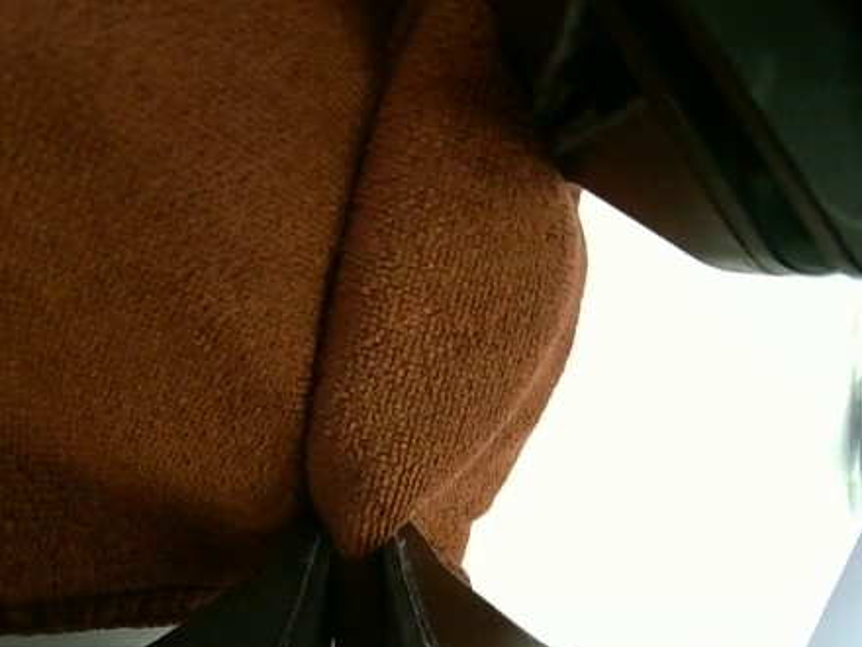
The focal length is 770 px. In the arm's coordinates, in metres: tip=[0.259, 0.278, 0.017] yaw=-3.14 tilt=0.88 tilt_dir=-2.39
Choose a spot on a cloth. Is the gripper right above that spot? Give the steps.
Cloth: pixel (130, 261)
Going straight down, the gripper lands at: (314, 509)
Offset right in the picture ≈ -0.037 m
Offset up in the picture ≈ 0.053 m
Picture right, in the arm's axes = (cos(yaw), sin(yaw)) = (cos(-3.14), sin(-3.14)) = (-1.000, -0.002)
Picture up, in the arm's axes = (-sin(yaw), cos(yaw)) = (0.002, -1.000)
Move = offset right · picture right + offset up · picture up = -0.037 · (-1.000, -0.002) + 0.053 · (0.002, -1.000) = (0.037, -0.053) m
Goal = tip + move = (0.259, 0.278) + (0.037, -0.053) = (0.296, 0.225) m
Length of the move = √(0.037² + (-0.053)²) = 0.065 m
Lined up (within 0.02 m)? 0.065 ≥ 0.02, so no
